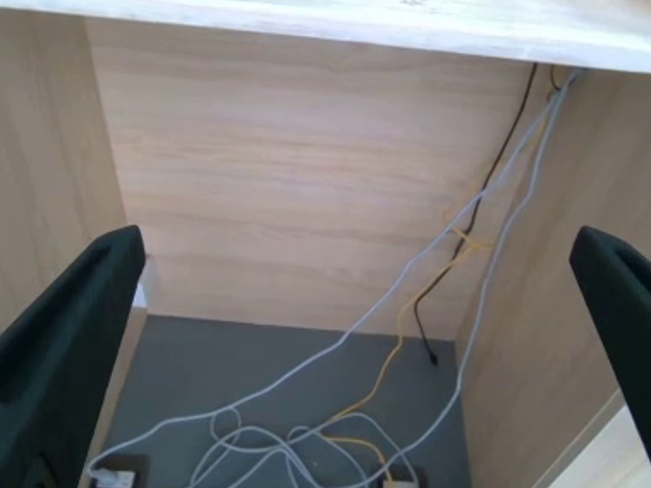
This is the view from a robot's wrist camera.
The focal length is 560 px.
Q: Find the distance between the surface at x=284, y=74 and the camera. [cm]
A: 94.5 cm
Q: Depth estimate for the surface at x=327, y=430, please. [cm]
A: 122.1 cm
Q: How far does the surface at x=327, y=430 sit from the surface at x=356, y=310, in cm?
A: 28.2 cm
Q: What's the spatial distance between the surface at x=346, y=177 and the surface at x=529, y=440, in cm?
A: 55.1 cm
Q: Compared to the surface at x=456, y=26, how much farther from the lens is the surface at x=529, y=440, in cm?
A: 56.8 cm
